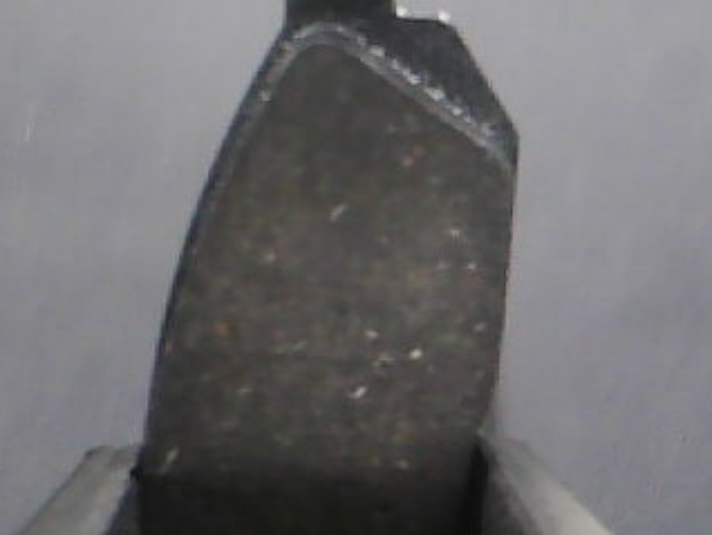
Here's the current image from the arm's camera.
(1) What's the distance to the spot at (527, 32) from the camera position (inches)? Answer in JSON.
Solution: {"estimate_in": 23.4}
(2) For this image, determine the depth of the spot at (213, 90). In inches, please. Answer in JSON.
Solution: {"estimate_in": 22.1}
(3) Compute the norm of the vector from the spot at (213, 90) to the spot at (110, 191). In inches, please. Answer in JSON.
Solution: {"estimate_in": 3.5}
